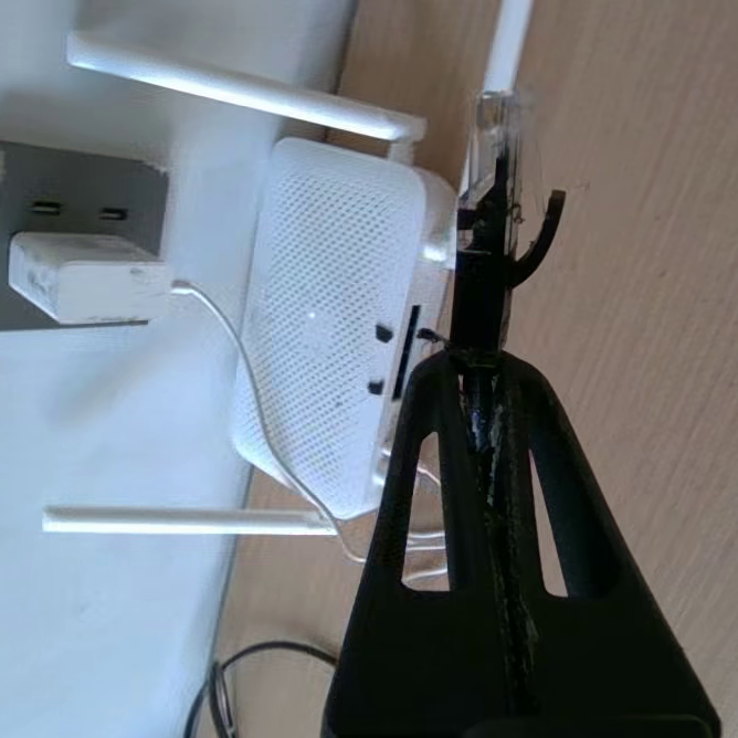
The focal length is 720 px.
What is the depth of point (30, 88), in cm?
30.4
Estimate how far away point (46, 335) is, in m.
0.36
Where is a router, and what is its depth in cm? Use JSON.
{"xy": [330, 320], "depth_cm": 39.3}
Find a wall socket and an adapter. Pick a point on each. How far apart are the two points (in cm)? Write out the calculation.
Wall socket: at (39, 199), depth ≈ 31.9 cm
Adapter: at (86, 280), depth ≈ 30.7 cm
Gap in the image plane ≈ 4.7 cm
Depth gap = 31.9 - 30.7 = 1.2 cm
Distance = √(gap in the image plane² + depth gap²) = √(4.7² + 1.2²) = 4.9 cm
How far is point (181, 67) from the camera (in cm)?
31.7
